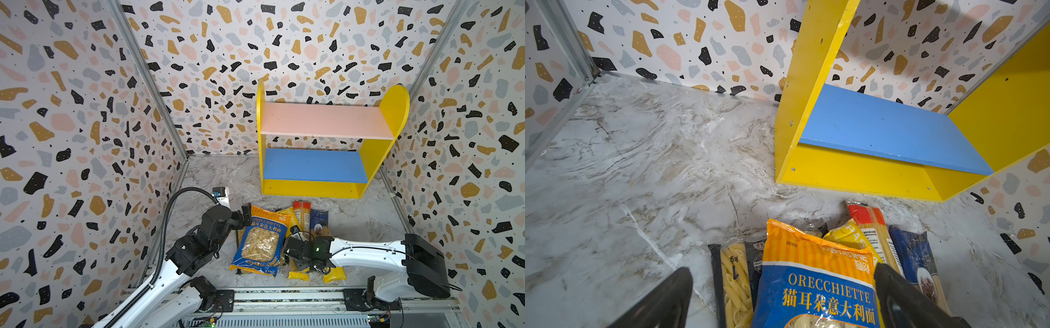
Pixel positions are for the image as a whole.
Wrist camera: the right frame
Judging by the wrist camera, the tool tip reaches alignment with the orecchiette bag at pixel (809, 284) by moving down.
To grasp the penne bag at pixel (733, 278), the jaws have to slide left.
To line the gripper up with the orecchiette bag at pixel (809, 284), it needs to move 3.2 centimeters right.
